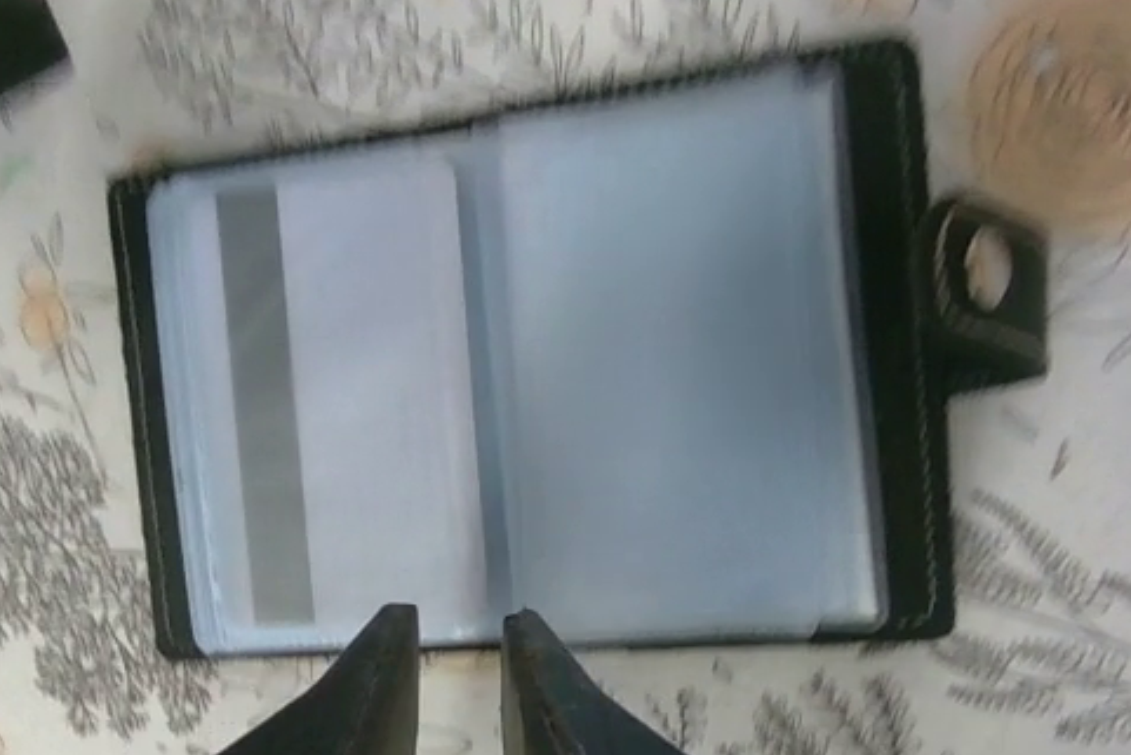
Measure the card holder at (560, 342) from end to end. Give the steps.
Real span ~ 17.0 cm
Opposite edges: (134, 419), (1042, 324)
Span in pixels = sqrt((1042 - 134)**2 + (419 - 324)**2) = 913 px
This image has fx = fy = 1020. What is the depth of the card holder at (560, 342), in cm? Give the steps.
Distance = focal length * real span / span in pixels = 1020 * 17.0 / 913 = 19.0 cm
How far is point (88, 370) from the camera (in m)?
0.23
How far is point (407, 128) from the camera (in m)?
0.20
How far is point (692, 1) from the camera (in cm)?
18.4
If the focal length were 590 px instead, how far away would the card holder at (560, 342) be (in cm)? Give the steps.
Distance = focal length * real span / span in pixels = 590 * 17.0 / 913 = 11.0 cm
